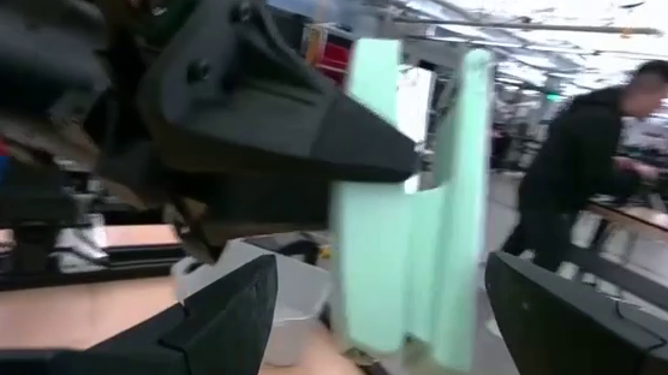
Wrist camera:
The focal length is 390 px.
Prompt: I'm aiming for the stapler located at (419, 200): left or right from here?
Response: right

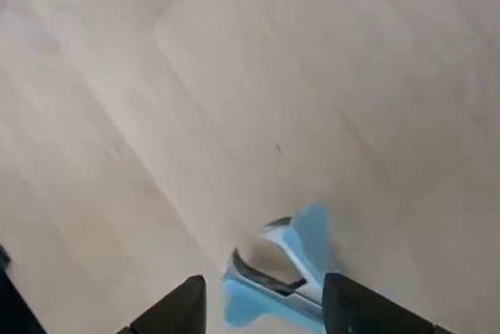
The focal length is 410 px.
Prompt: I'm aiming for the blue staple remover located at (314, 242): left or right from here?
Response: right

